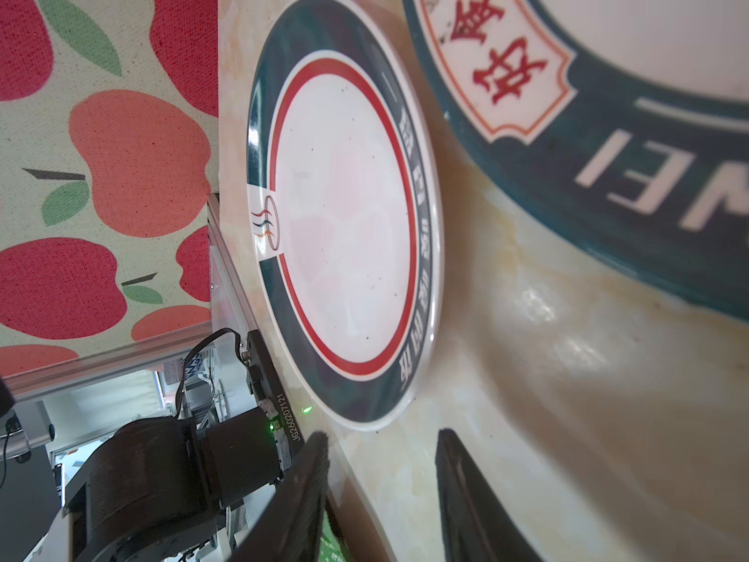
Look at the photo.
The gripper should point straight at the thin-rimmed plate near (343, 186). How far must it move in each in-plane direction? Left 1.6 cm, up 5.7 cm
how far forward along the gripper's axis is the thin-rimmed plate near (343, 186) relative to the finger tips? 8.0 cm
